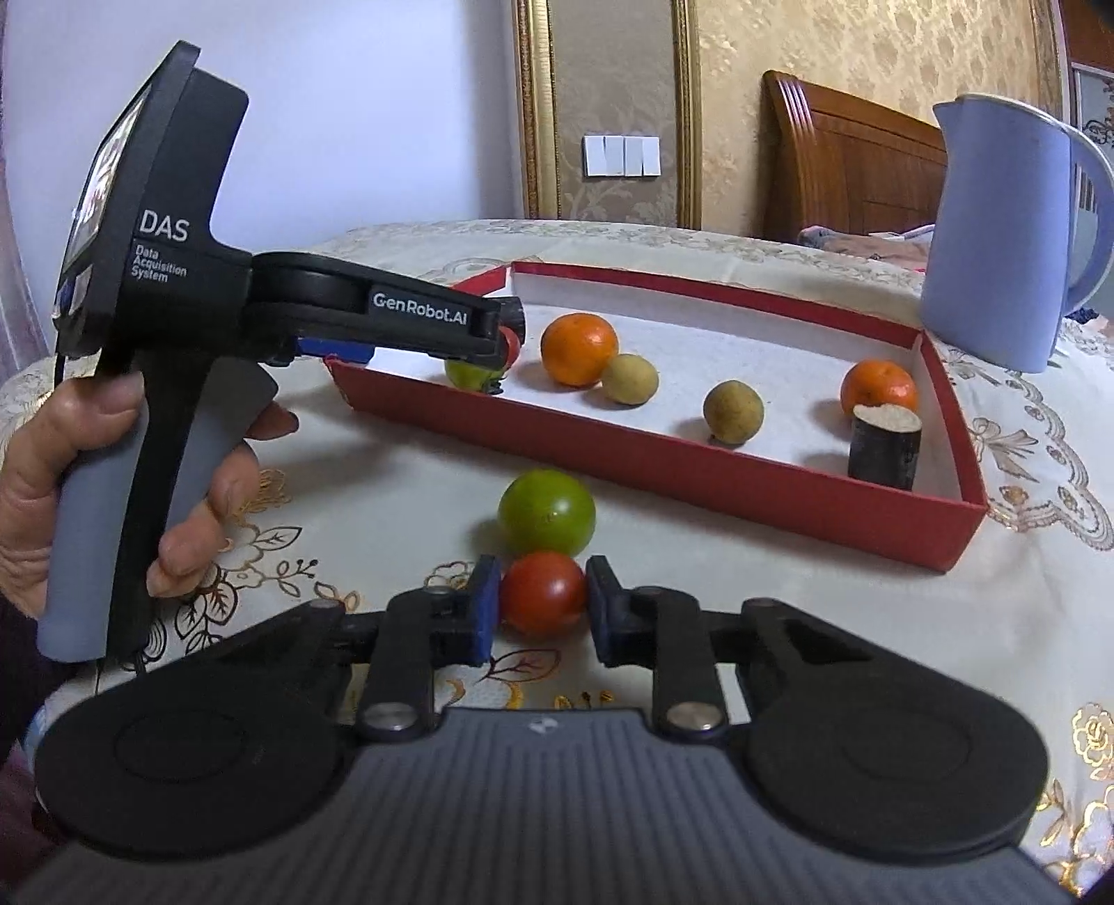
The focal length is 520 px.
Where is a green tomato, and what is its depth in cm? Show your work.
Location: (547, 510)
Opposite edges: (498, 510), (594, 514)
Apparent size = √((594 - 498)² + (514 - 510)²) = 96 px
Actual size ≈ 3.3 cm
Depth = focal length × actual size / apparent size = 520 × 3.3 / 96 = 17.9 cm
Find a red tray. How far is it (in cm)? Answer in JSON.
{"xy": [705, 334], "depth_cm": 34.0}
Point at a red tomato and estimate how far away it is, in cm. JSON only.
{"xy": [543, 592], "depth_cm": 12.8}
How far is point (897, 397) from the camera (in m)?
0.212
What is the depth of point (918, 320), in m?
0.385
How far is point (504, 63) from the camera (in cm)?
87.0
